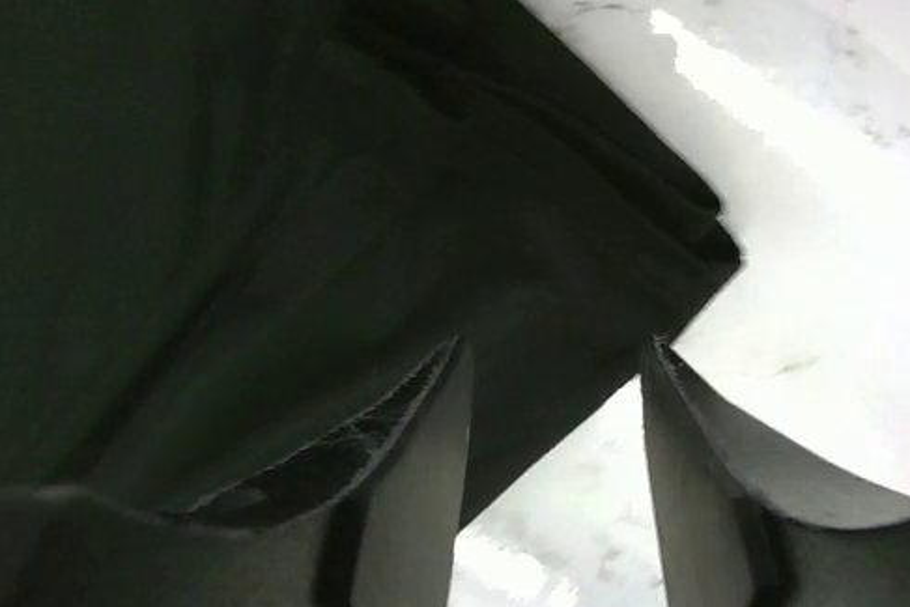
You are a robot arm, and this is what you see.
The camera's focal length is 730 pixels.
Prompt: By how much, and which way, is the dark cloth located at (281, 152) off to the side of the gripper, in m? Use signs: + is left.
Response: 0.066

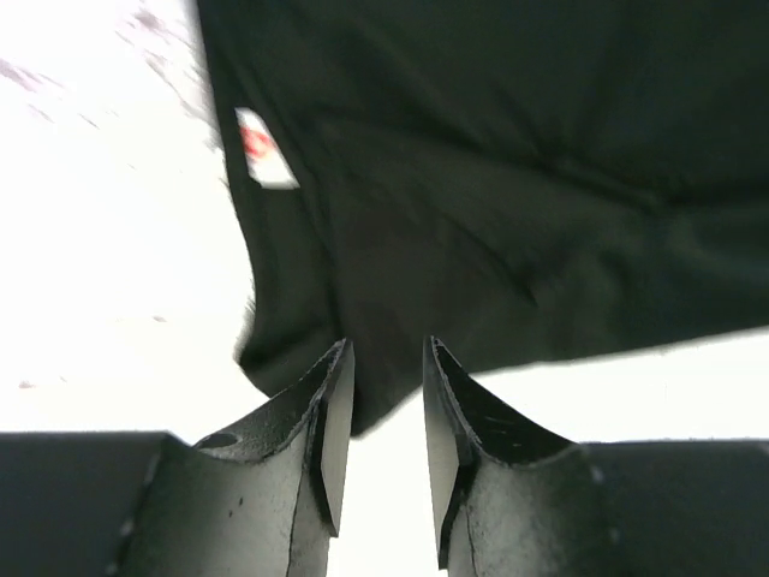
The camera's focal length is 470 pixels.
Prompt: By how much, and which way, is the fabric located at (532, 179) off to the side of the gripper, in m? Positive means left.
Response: -0.070

